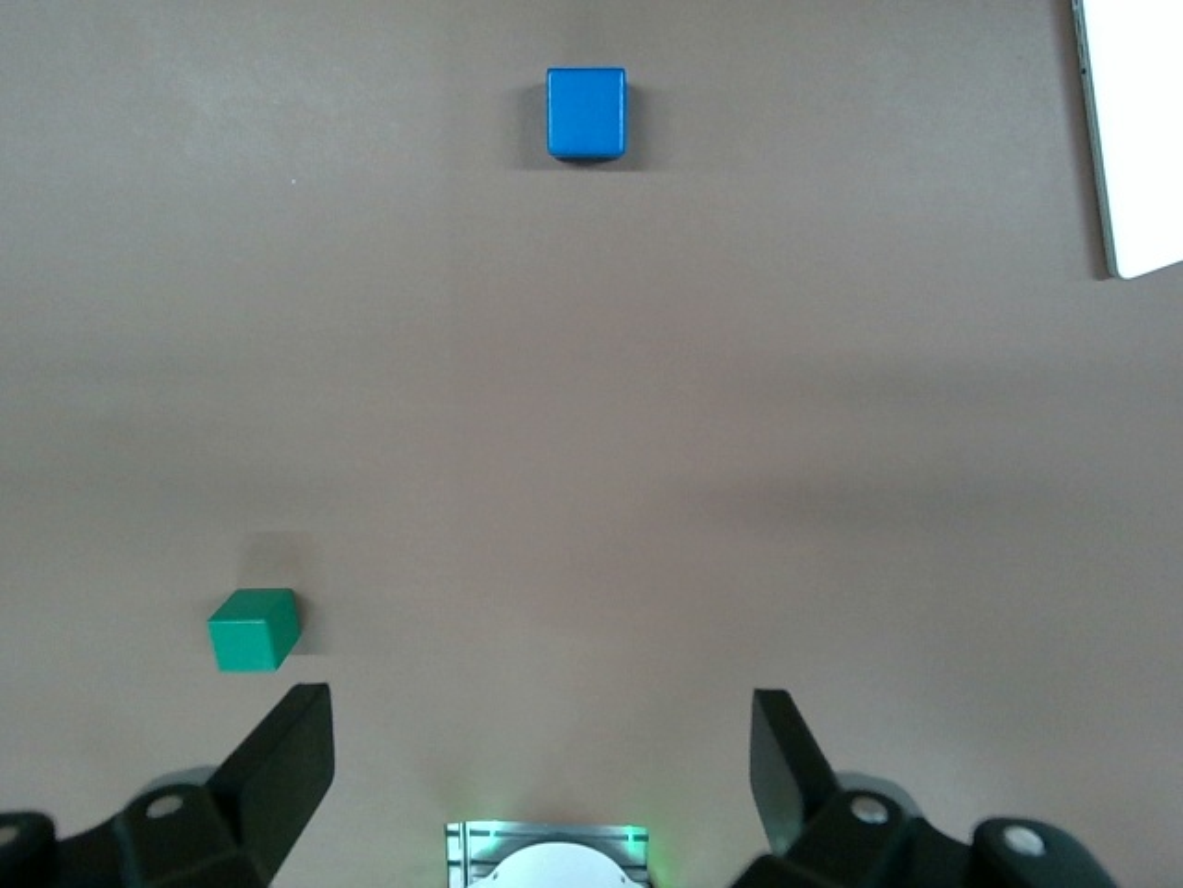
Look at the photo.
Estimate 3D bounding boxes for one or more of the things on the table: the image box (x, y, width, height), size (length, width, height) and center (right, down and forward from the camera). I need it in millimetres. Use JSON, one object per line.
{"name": "green cube", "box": [209, 588, 92, 84], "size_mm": [53, 48, 48], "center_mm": [-278, 151, 593]}

